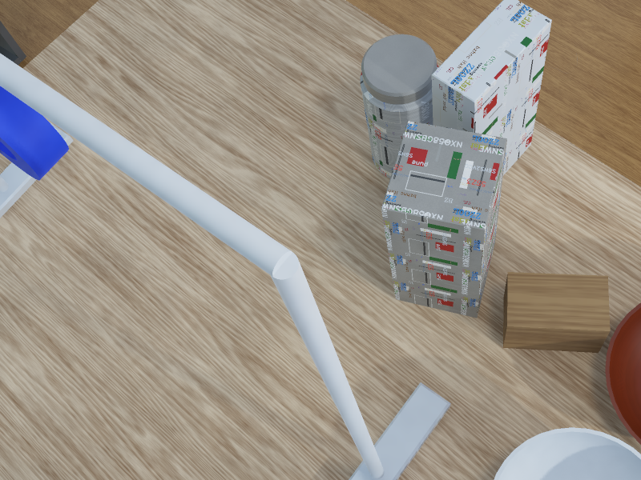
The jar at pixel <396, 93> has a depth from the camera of 0.67 meters.
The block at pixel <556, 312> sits 0.67 meters from the camera.
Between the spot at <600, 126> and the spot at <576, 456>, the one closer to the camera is the spot at <576, 456>.
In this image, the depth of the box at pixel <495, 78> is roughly 0.62 meters.
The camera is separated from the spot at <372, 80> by 0.68 meters.
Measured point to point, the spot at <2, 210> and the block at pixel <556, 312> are 0.53 meters apart.
